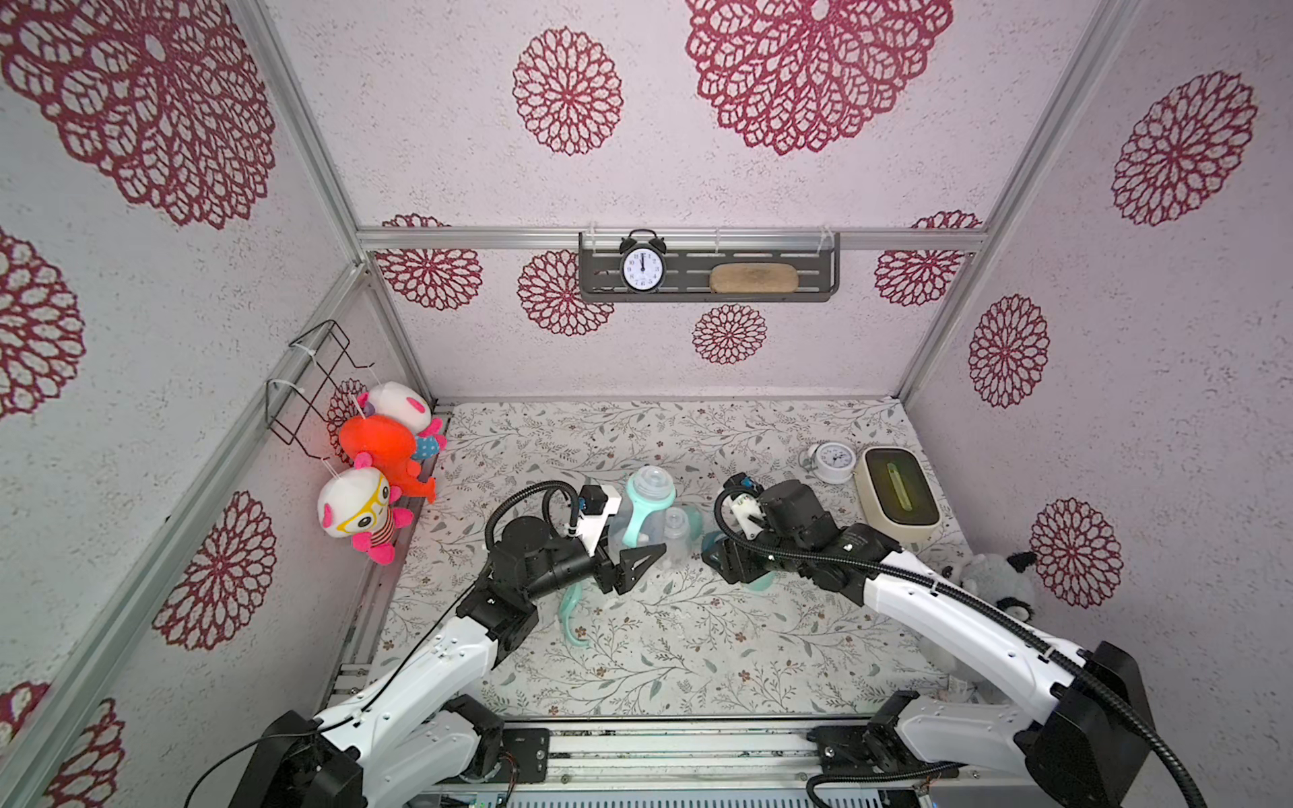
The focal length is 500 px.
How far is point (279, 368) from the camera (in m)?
0.767
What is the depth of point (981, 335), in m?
1.008
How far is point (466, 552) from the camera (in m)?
0.979
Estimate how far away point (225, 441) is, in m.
0.672
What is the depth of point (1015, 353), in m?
0.921
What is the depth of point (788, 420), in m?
1.209
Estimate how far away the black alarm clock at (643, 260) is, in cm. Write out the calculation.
Real size ≈ 12.4 cm
Edges: (643, 227), (643, 293)
Apparent size = 293 - 227 = 66 px
Distance from the camera = focal length * real size / apparent size = 500 * 12.4 / 66 = 93.9 cm
